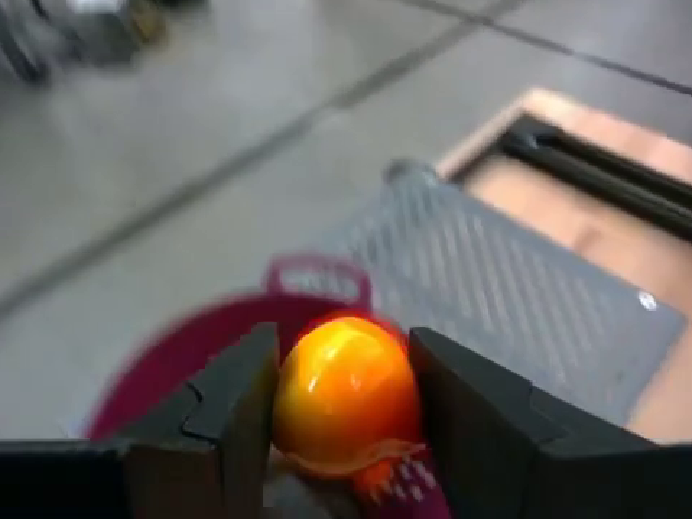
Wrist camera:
**Question:** To grasp the orange fruit, what opening width is needed? [meters]
**Answer:** 0.028 m

**Question:** Give me the range from the camera to the orange fruit. [meters]
**Answer:** 0.081 m

